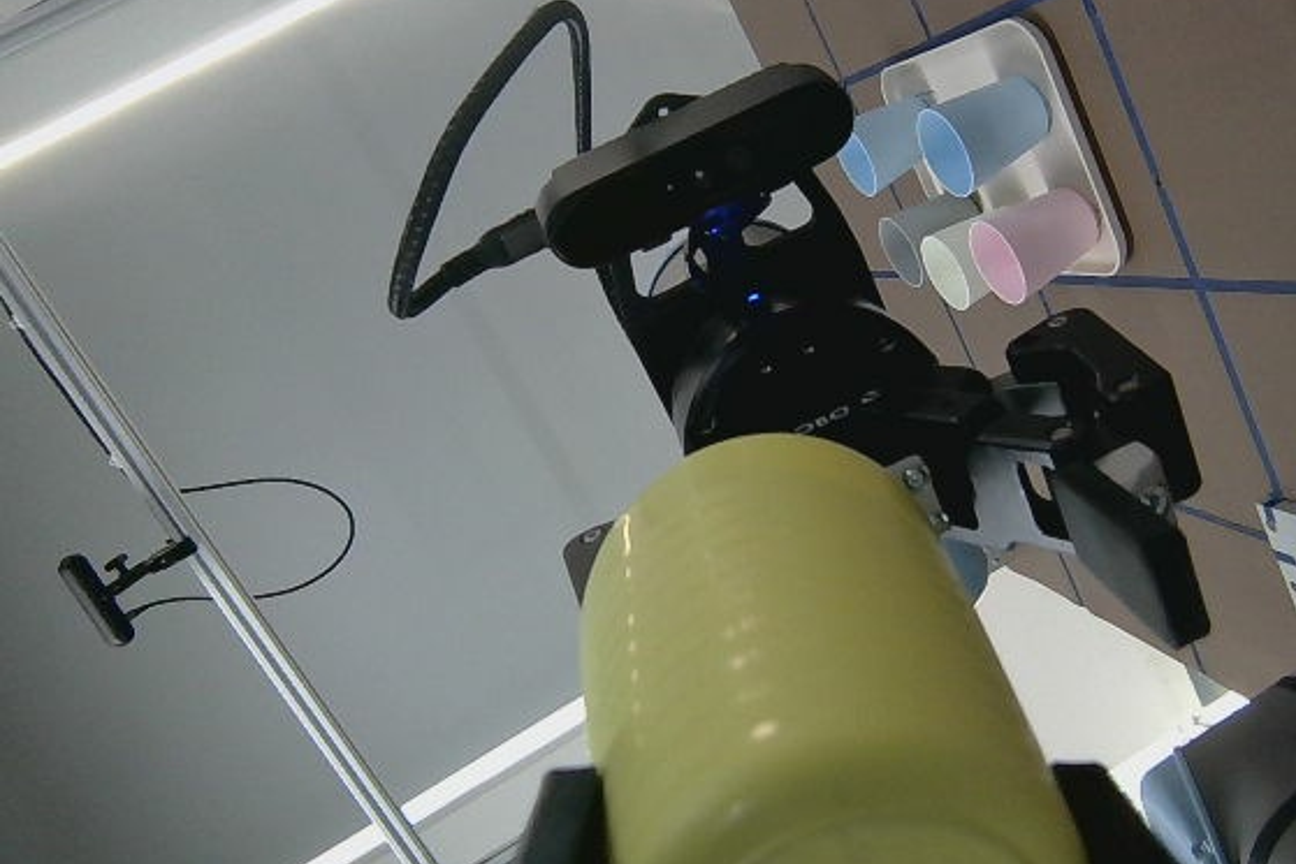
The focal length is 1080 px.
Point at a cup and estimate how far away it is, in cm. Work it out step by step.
Pixel: (977, 133)
Edge pixels: (929, 164), (1034, 89)
Apparent span = sqrt((1034 - 929)^2 + (164 - 89)^2) = 129 px
Actual span: about 9.9 cm
Depth = focal length * actual span / apparent span = 1080 * 9.9 / 129 = 82.9 cm
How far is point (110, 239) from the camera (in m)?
1.73
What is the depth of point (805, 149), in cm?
28.1
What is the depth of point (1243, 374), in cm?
80.8
